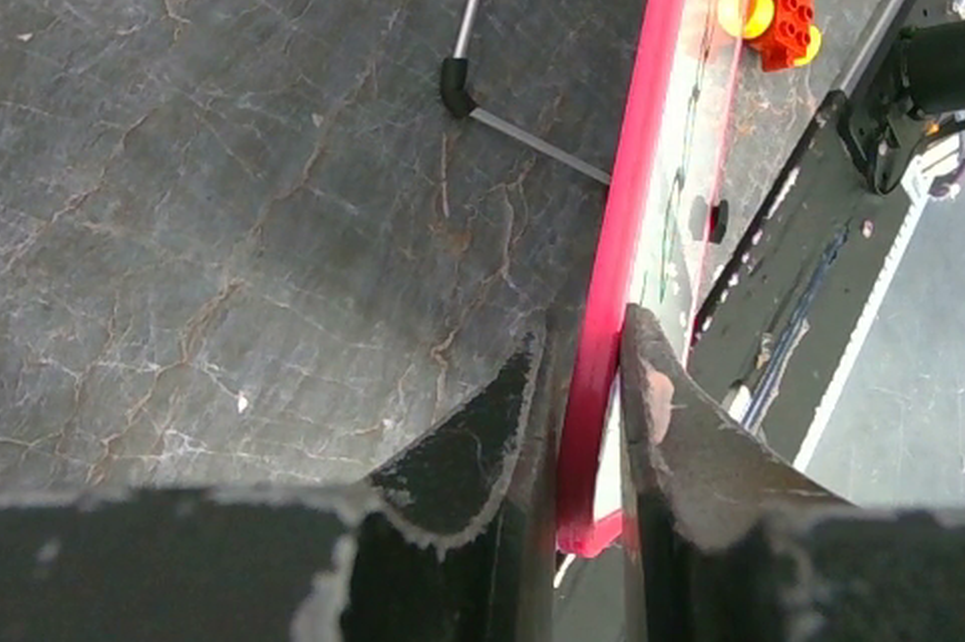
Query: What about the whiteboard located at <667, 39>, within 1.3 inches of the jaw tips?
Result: No.
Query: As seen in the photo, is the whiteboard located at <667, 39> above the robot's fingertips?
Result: Yes.
